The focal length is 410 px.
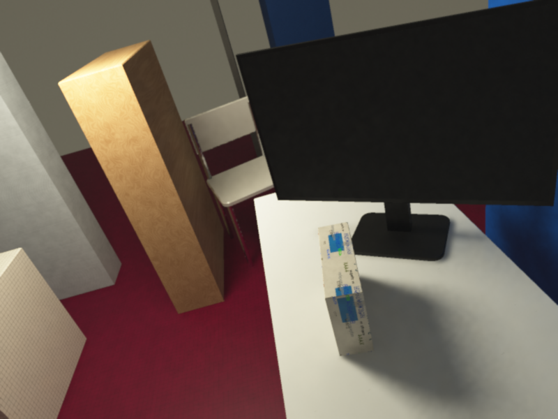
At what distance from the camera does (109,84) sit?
63.86 inches

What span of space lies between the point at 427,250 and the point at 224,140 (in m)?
1.768

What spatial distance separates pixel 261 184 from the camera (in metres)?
2.291

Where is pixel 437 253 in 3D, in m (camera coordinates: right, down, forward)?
(0.349, 0.096, 0.899)

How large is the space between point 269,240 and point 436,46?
622mm

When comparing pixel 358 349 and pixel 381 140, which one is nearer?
pixel 358 349

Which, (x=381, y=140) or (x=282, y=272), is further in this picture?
(x=282, y=272)

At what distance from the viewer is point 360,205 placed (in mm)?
1153

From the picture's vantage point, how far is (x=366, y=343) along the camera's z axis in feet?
2.392

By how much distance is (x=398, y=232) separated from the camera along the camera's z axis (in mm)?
995

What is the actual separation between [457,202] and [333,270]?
0.347 meters

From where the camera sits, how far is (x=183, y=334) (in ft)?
6.891

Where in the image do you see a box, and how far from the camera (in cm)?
[344, 290], 67.9 cm

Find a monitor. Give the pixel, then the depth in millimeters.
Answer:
(413,120), 818 millimeters

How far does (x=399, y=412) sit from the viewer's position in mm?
636

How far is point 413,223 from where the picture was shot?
1.007 m

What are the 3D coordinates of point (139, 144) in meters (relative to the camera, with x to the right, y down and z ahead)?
(-0.600, -0.277, 1.756)

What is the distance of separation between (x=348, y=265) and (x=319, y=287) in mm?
203

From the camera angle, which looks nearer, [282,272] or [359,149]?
[359,149]
